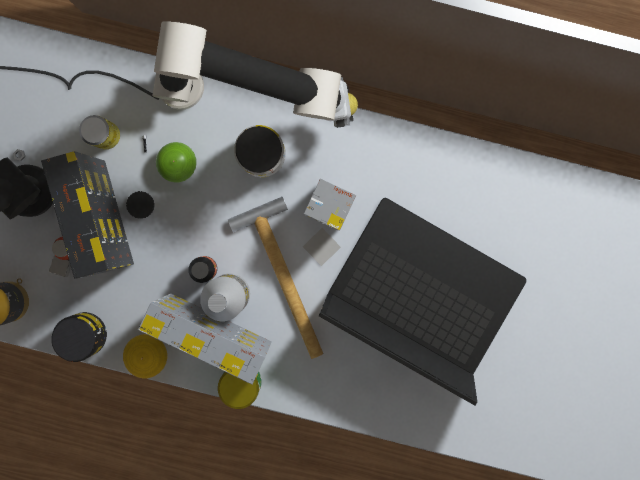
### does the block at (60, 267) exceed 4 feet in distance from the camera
Yes.

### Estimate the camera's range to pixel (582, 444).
7.9 feet.

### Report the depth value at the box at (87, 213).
6.9 feet.

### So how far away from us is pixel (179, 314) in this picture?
7.0 feet.

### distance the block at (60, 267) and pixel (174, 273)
0.7 feet.

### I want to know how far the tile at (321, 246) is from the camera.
7.9 feet.

